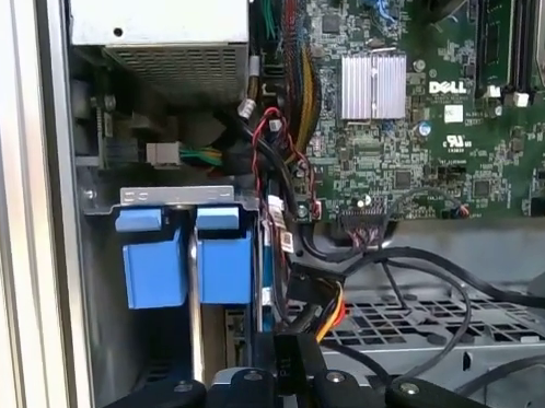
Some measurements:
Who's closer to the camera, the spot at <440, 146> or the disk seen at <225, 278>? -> the disk seen at <225, 278>
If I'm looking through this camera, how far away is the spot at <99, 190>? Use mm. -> 175 millimetres
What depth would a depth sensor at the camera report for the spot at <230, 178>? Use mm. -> 249 millimetres
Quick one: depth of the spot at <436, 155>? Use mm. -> 312 millimetres
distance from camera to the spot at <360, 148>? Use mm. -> 308 millimetres
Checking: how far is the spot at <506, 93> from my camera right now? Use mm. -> 294 millimetres
